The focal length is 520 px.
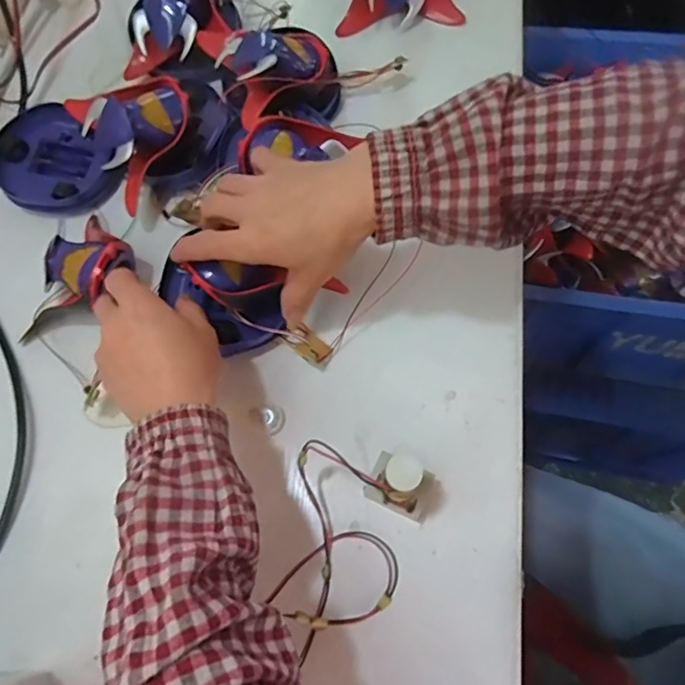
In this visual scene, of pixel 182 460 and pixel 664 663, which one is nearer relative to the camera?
pixel 182 460

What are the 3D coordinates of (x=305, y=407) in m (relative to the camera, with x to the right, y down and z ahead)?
(-0.029, 0.051, 0.406)

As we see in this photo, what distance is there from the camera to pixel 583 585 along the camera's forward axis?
535mm

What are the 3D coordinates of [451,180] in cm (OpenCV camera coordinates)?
(6.1, -9.0, 29.0)

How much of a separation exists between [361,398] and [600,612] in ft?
1.165

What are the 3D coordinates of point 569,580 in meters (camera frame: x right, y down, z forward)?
(0.242, 0.254, 0.548)

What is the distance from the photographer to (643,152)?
264 mm

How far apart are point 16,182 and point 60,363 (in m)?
0.186

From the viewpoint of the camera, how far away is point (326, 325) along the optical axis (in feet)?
1.392

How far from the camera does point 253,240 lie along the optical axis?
1.085 feet

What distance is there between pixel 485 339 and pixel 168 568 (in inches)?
11.34

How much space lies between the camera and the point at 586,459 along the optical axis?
40.66 inches

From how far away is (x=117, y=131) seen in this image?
444 mm

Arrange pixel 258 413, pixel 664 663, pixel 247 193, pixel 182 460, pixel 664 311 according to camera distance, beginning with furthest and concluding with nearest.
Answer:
pixel 664 311 > pixel 664 663 > pixel 258 413 > pixel 247 193 > pixel 182 460

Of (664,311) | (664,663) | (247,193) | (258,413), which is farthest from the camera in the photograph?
(664,311)

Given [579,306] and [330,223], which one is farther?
[579,306]

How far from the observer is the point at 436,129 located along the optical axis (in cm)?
29.5

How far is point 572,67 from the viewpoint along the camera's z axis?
0.699 metres

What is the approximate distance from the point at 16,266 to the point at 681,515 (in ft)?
3.840

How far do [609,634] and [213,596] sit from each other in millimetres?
470

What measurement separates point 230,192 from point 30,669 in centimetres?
35.0

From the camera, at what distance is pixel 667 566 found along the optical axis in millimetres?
493

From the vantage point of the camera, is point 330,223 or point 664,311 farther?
point 664,311
